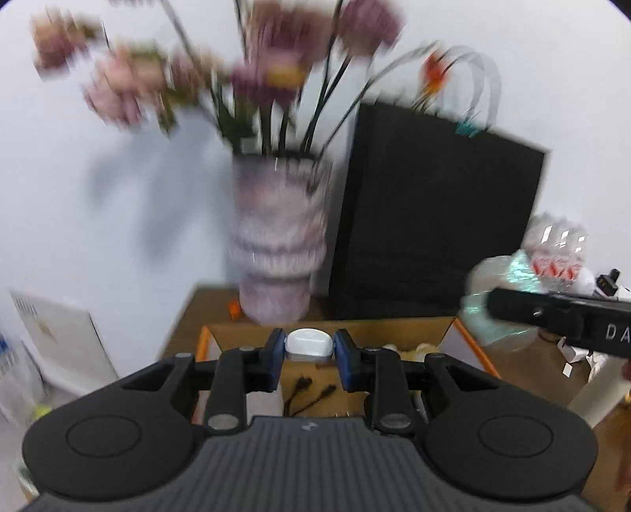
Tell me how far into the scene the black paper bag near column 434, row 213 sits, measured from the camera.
Roughly 0.341 m from the viewpoint.
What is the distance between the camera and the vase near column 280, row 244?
About 0.339 m.
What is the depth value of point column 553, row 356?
Roughly 0.393 m.
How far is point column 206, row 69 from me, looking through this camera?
Depth: 0.243 m.
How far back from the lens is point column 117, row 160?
It's roughly 0.407 m from the lens.
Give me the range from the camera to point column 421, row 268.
Approximately 0.376 m.
